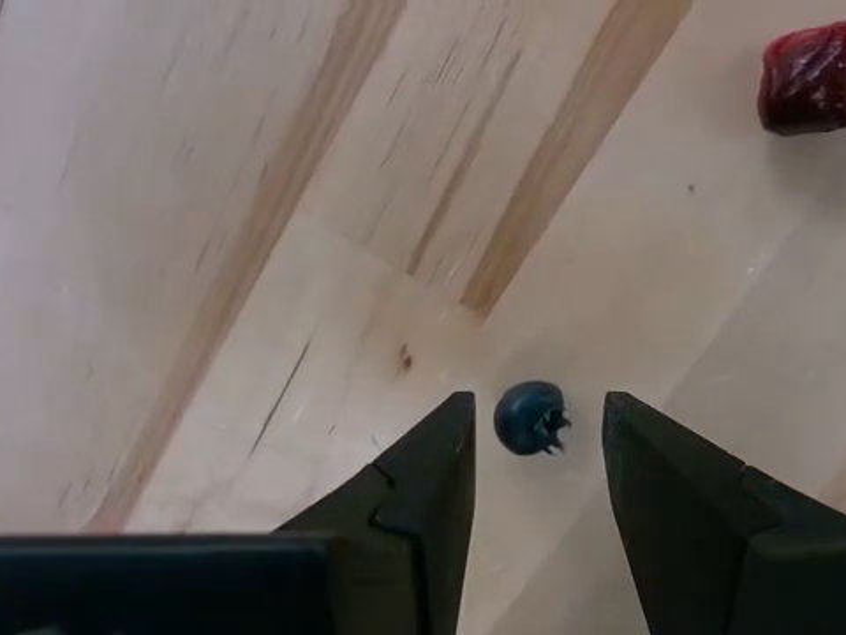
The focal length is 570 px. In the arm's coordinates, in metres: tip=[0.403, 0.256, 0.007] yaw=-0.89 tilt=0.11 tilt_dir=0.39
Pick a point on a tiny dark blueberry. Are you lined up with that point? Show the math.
Tiny dark blueberry: at (529, 420)
Going straight down, the gripper lands at: (546, 410)
Error right in the image ≈ -0.003 m
Error up in the image ≈ -0.002 m
Image right, in the arm's axes = (cos(yaw), sin(yaw)) = (cos(-0.89), sin(-0.89)) = (0.629, -0.777)
Image up, in the arm's axes = (-sin(yaw), cos(yaw)) = (0.777, 0.629)
Move = error right × image right + error up × image up = -0.003 × (0.629, -0.777) + (-0.002) × (0.777, 0.629) = (-0.003, 0.001) m
Goal = tip + move = (0.403, 0.256) + (-0.003, 0.001) = (0.400, 0.257) m
Distance to move = √((-0.003)² + 0.001²) = 0.003 m
Lined up (within 0.02 m)? 0.003 < 0.02, so yes
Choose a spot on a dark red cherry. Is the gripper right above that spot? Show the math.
Dark red cherry: at (825, 74)
Going straight down, the gripper lands at: (546, 410)
Error right in the image ≈ 0.045 m
Error up in the image ≈ 0.062 m
Image right, in the arm's axes = (cos(yaw), sin(yaw)) = (cos(-0.89), sin(-0.89)) = (0.629, -0.777)
Image up, in the arm's axes = (-sin(yaw), cos(yaw)) = (0.777, 0.629)
Move = error right × image right + error up × image up = 0.045 × (0.629, -0.777) + 0.062 × (0.777, 0.629) = (0.076, 0.004) m
Goal = tip + move = (0.403, 0.256) + (0.076, 0.004) = (0.479, 0.260) m
Distance to move = √(0.076² + 0.004²) = 0.076 m
Lined up (within 0.02 m)? 0.076 ≥ 0.02, so no
